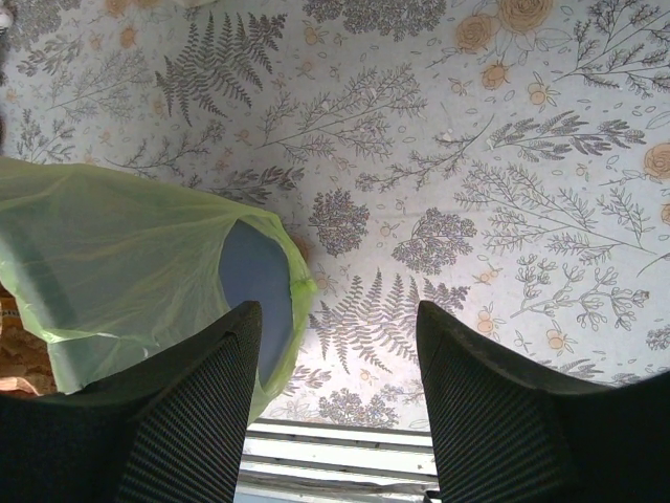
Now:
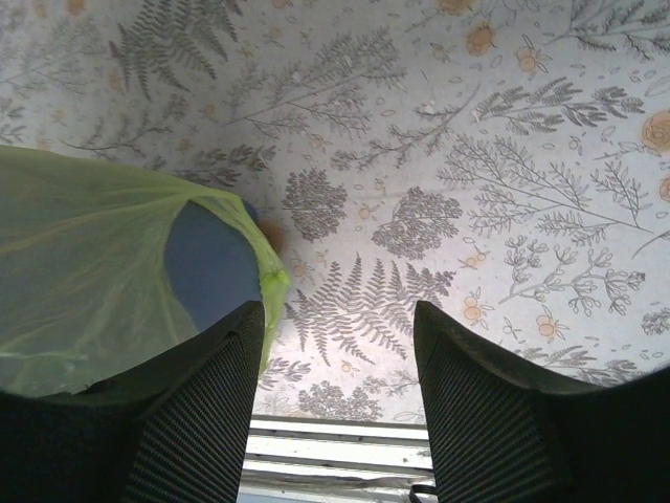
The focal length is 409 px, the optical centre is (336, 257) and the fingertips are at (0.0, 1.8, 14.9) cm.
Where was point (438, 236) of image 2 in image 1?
[453, 253]
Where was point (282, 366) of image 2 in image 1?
[303, 373]
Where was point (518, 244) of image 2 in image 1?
[529, 262]
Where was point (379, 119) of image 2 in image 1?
[401, 146]
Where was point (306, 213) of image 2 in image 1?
[331, 229]
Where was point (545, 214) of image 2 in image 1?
[555, 234]
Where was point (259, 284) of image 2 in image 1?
[290, 290]
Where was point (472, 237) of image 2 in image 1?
[486, 255]
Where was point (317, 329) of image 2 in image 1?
[338, 339]
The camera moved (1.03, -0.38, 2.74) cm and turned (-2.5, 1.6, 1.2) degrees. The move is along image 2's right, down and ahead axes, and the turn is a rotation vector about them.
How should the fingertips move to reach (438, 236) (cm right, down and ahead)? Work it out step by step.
Same point in image 1: (453, 253)
Lens distortion: small
Corrected for the turn = (453, 253) rotated by (2.5, -1.6, -1.2) degrees = (441, 233)
Shift in x = 441 - 438 = 3 px, too small to triangulate
Depth ≈ 33.2 cm
Right of the camera = (x - centre x) · depth / focal length = (438 - 336) · 33.2 / 409 = 8.3 cm
Down from the camera = (y - centre y) · depth / focal length = (236 - 257) · 33.2 / 409 = -1.7 cm
From the fingertips = (right, down, depth) - fingertips = (8.3, -1.7, 33.2) - (0.0, 1.8, 14.9) = (8.3, -3.5, 18.3) cm
Between the fingers? no
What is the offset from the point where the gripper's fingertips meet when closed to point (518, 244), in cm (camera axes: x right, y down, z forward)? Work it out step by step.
Same point in image 1: (529, 262)
Lens distortion: small
Corrected for the turn = (529, 262) rotated by (2.5, -1.6, -1.2) degrees = (515, 240)
Shift in y = 240 - 244 = -4 px, too small to triangulate
Depth ≈ 31.6 cm
Right of the camera = (x - centre x) · depth / focal length = (518 - 336) · 31.6 / 409 = 14.1 cm
Down from the camera = (y - centre y) · depth / focal length = (244 - 257) · 31.6 / 409 = -1.0 cm
From the fingertips = (right, down, depth) - fingertips = (14.1, -1.0, 31.6) - (0.0, 1.8, 14.9) = (14.1, -2.8, 16.7) cm
Between the fingers? no
